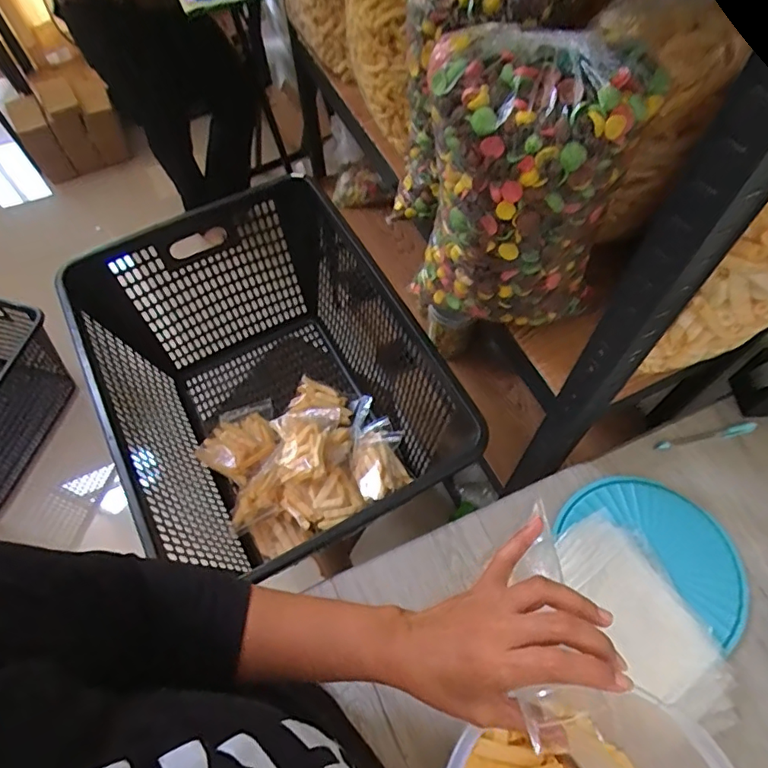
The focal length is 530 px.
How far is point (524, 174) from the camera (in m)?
0.472
